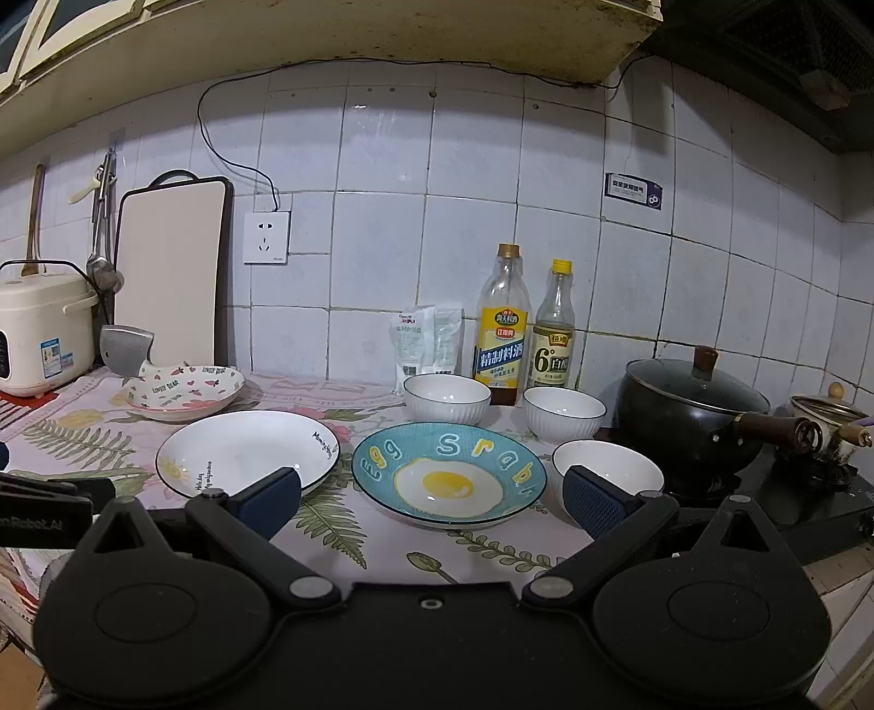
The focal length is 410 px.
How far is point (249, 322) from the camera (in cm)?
69.7
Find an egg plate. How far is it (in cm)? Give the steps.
Position in the image: (435, 474)
Edges: (352, 468), (545, 482)
Span in pixels = sqrt((545 - 352)**2 + (482 - 468)**2) = 194 px
Real span ~ 19.4 cm
Depth = focal length * real span / span in pixels = 410 * 19.4 / 194 = 41.0 cm
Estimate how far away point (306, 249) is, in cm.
65.6
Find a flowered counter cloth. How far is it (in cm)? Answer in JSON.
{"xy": [86, 435], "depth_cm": 41.6}
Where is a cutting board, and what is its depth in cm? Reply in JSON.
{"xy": [174, 228], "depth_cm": 60.9}
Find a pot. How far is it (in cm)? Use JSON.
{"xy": [693, 418], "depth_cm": 44.2}
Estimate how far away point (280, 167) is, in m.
0.608
